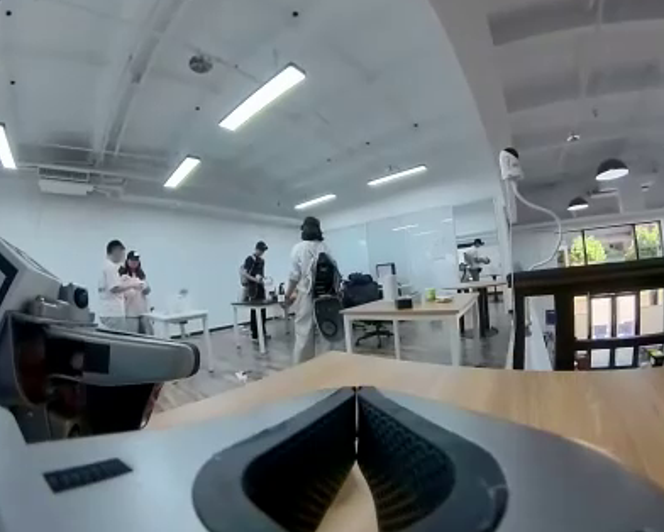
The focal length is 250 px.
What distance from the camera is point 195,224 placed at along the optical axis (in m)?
5.305

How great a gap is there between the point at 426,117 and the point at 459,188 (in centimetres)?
173.9

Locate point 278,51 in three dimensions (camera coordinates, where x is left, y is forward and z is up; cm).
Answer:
(66.5, 245.4, 246.0)

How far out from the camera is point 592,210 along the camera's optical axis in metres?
4.034

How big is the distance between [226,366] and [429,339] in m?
2.848

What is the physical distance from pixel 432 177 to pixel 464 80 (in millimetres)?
2416

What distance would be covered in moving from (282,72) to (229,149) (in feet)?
10.309

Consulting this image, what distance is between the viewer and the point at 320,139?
179.00 inches

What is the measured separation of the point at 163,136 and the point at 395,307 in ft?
14.901

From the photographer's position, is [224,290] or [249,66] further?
[224,290]

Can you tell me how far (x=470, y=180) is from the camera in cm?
474.0

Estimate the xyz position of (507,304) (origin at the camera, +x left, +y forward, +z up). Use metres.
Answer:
(-3.445, 4.367, -0.761)

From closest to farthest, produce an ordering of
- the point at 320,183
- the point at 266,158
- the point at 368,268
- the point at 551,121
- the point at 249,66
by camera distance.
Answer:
the point at 249,66 < the point at 551,121 < the point at 266,158 < the point at 368,268 < the point at 320,183

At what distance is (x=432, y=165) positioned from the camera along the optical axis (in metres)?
5.139

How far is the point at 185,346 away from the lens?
0.511 feet

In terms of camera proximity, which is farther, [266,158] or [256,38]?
[266,158]

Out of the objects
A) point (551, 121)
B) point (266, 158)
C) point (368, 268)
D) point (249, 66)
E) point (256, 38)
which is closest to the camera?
point (256, 38)

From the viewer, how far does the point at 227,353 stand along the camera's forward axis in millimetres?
3801

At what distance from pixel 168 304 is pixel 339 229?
4.177 meters

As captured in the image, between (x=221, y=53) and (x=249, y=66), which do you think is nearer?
(x=221, y=53)

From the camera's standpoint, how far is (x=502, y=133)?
1780 millimetres

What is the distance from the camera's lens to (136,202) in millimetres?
4469

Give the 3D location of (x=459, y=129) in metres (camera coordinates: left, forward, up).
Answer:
(-2.332, 4.094, 2.561)
